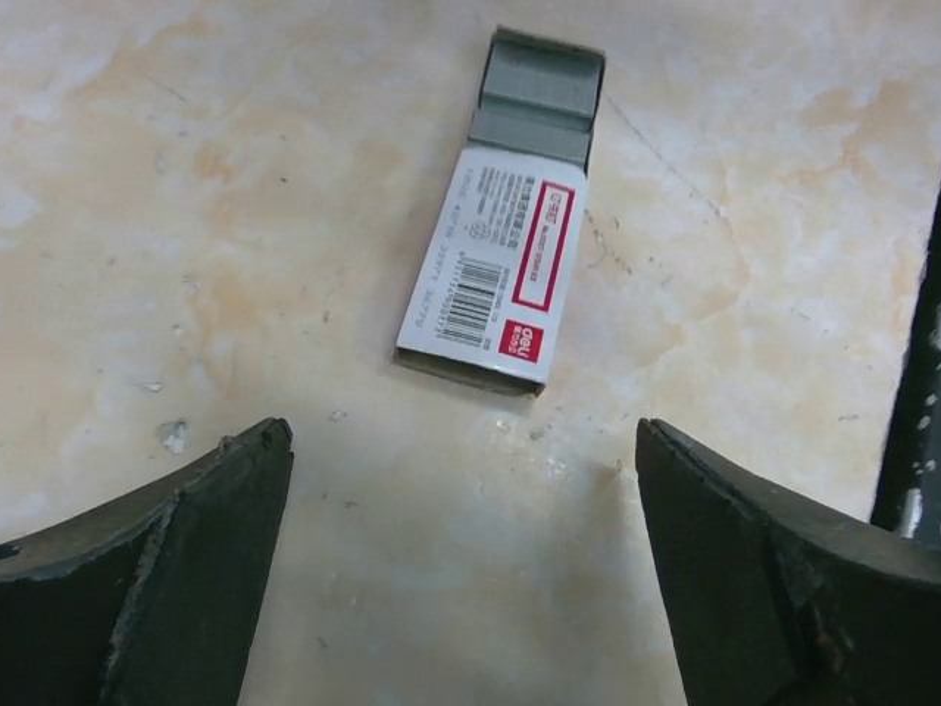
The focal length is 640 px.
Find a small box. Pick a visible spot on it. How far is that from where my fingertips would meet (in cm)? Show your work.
Where the fingertips would meet: at (460, 435), depth ≈ 14.9 cm
Small box: at (478, 334), depth ≈ 15.9 cm
Ahead = object depth - fingertip depth = 15.9 - 14.9 = 1.0 cm
Right of the fingertips ≈ 0.5 cm
Down from the fingertips ≈ -2.4 cm
Distance = √(ahead² + right² + down²) = √(1.0² + 0.5² + (-2.4)²) = 2.6 cm
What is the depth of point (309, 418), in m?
0.16
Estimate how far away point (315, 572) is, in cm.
14.4
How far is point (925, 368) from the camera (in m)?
0.18
